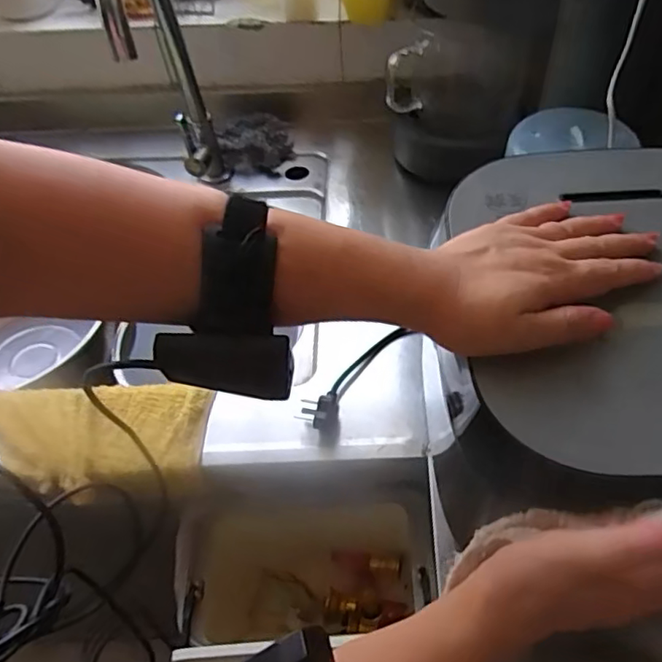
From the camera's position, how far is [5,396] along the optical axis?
0.625 meters

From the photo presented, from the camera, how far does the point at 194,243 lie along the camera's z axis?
0.305 meters

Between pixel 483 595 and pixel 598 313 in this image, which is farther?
pixel 598 313

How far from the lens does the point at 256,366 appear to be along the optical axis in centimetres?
31.6

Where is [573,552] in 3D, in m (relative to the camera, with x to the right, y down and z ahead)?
(0.116, 0.106, 0.255)

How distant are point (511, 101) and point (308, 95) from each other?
30.1cm

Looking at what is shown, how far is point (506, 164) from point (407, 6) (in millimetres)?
479

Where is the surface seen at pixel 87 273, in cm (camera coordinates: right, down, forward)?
(-11.2, -2.5, 29.4)

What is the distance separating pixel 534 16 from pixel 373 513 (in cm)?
55.6

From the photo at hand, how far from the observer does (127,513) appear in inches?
24.59

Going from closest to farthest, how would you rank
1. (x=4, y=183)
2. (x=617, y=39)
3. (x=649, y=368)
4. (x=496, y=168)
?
1. (x=4, y=183)
2. (x=649, y=368)
3. (x=496, y=168)
4. (x=617, y=39)

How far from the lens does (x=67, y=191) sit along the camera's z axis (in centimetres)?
29.4

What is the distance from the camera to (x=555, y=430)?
0.965 feet

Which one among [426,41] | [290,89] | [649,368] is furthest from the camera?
[290,89]

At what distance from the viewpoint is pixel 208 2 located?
86.5 cm

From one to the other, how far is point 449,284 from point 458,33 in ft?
1.670

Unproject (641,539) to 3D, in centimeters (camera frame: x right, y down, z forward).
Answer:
(14.3, 9.6, 24.3)

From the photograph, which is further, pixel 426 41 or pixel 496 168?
pixel 426 41

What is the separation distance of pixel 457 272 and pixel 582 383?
9.3 centimetres

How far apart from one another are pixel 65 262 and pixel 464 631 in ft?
0.856

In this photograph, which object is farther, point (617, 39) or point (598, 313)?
point (617, 39)

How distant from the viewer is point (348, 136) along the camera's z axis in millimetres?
887

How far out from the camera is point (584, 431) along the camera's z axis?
0.957 ft
